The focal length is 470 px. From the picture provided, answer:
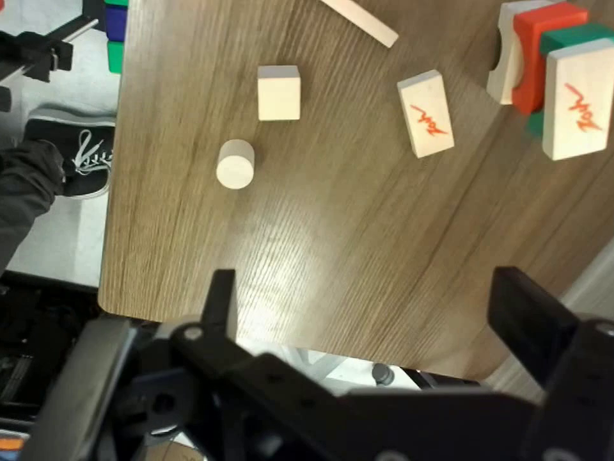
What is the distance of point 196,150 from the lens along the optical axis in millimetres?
378

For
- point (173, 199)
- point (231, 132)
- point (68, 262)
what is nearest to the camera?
point (231, 132)

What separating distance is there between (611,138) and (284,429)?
41.2cm

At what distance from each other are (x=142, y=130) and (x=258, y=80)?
0.110m

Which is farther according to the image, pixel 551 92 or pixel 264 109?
pixel 264 109

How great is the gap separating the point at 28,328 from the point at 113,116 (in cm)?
62.1

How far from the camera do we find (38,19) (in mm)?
928

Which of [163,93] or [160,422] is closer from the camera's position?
[160,422]

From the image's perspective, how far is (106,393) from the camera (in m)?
0.089

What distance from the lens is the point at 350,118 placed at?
368 millimetres

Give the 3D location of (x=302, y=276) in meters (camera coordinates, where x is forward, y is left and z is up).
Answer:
(0.464, 0.005, -0.046)

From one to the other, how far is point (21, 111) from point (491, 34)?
1.071 m

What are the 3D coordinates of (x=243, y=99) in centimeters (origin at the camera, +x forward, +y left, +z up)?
(35.5, 4.9, 9.9)

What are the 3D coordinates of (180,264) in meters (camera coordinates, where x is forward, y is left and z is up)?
(0.447, 0.122, -0.033)

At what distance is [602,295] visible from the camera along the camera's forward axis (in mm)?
481

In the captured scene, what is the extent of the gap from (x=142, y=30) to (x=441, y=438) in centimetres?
32.6

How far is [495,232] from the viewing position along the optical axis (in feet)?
1.449

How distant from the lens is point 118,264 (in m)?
0.443

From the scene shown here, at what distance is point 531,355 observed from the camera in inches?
5.47

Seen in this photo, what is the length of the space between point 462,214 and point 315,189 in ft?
0.444

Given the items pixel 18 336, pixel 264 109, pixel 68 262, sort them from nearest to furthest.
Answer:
pixel 264 109 < pixel 18 336 < pixel 68 262

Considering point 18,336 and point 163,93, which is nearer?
point 163,93

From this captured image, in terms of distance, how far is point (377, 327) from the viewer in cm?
51.5
